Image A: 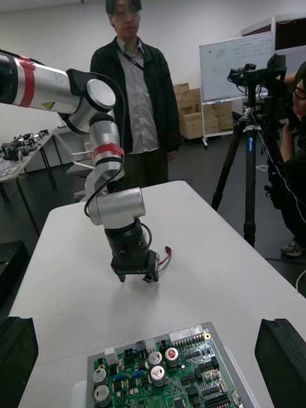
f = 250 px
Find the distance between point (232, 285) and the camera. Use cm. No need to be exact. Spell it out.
Sixty-five centimetres.
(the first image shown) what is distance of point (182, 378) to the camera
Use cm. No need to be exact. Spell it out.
Thirty-two centimetres.
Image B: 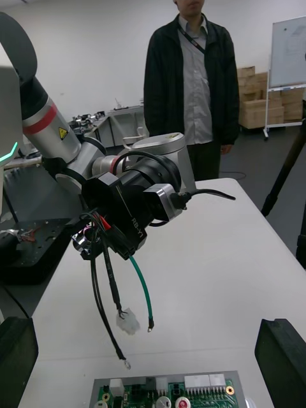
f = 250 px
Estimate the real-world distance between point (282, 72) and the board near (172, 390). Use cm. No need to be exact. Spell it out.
Four hundred forty-nine centimetres.
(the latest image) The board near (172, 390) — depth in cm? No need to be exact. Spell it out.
Thirty-one centimetres.
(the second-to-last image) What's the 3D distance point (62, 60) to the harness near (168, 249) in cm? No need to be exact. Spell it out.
Four hundred seventy-two centimetres.
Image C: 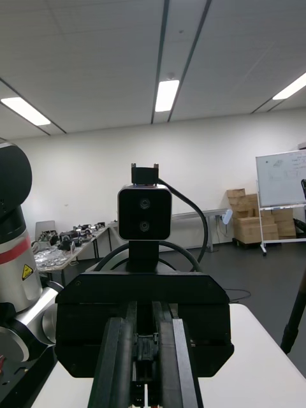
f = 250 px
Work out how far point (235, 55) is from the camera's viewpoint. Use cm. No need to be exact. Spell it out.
Two hundred ninety-one centimetres.
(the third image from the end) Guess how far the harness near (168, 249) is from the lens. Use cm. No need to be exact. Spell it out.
Eighty-two centimetres.
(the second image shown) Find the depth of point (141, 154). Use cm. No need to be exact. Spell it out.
Forty centimetres.
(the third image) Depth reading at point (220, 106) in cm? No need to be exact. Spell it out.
Four hundred forty-nine centimetres.
